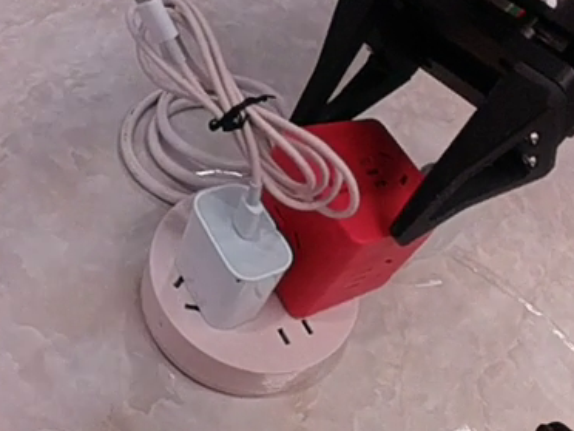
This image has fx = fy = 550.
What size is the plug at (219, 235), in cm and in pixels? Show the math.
True span: about 5.2 cm
Endpoints: (196, 196), (261, 308)
Apparent span = sqrt((261 - 196)^2 + (308 - 196)^2) = 129 px
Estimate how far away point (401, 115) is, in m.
0.415
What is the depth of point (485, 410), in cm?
26.4
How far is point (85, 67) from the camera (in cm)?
34.6
